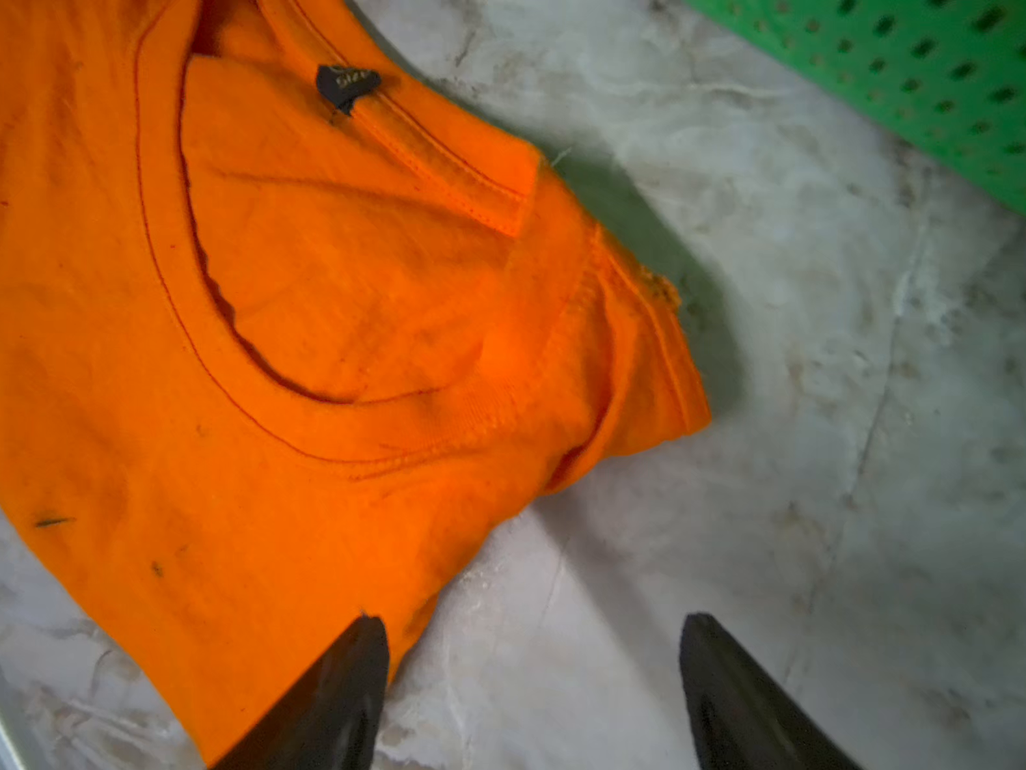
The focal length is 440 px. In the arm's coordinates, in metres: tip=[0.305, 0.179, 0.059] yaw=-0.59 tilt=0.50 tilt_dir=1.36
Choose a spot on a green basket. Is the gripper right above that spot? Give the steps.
Green basket: pixel (1024, 90)
Spot straight below the gripper: (566, 560)
Error right in the picture: about 0.082 m
Error up in the picture: about 0.097 m
Picture right, in the arm's axes = (cos(yaw), sin(yaw)) = (cos(-0.59), sin(-0.59)) = (0.831, -0.556)
Picture up, in the arm's axes = (-sin(yaw), cos(yaw)) = (0.556, 0.831)
Move = error right * picture right + error up * picture up = 0.082 * (0.831, -0.556) + 0.097 * (0.556, 0.831) = (0.122, 0.035) m
New position = tip + move = (0.305, 0.179) + (0.122, 0.035) = (0.427, 0.214) m
Distance to move = sqrt(0.122^2 + 0.035^2) = 0.127 m
Lined up (within 0.02 m)? 0.127 >= 0.02, so no
